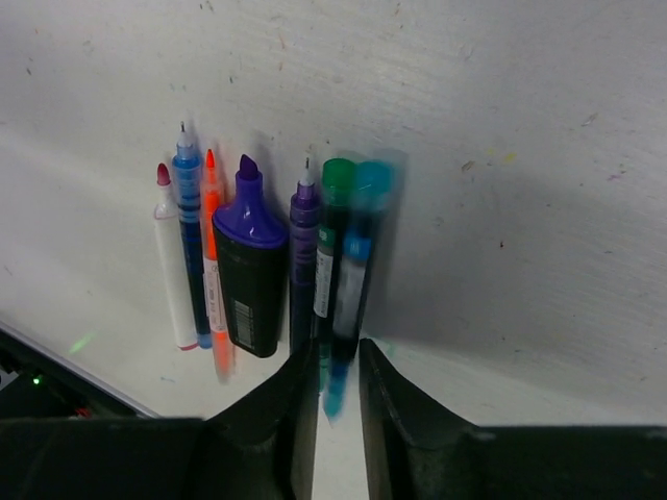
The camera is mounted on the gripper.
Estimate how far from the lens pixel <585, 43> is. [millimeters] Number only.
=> 76
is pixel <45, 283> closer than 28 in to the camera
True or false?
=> true
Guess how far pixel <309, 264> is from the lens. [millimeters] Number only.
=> 137
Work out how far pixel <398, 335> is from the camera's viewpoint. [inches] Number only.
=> 6.0
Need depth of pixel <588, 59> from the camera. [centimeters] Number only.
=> 7.8
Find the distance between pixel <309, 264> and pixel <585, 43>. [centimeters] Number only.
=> 9.4
